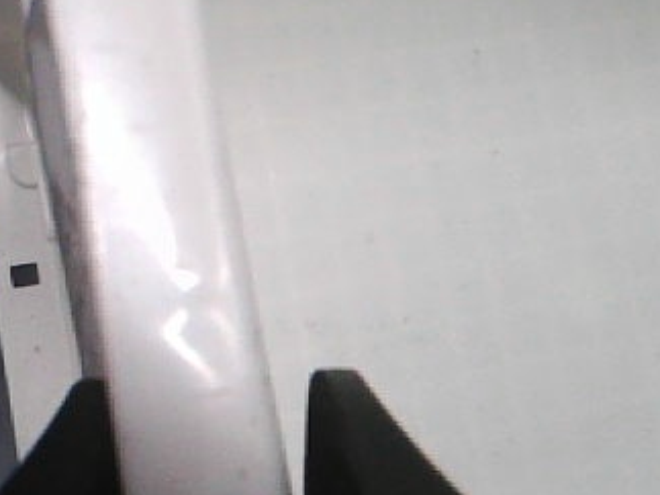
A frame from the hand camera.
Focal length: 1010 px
The z-distance from the camera to the surface at (56,52) is 9.3 centimeters.
The image puts the surface at (95,62) at a depth of 9.3 centimeters.
The surface at (552,444) is at a depth of 33.9 centimeters.
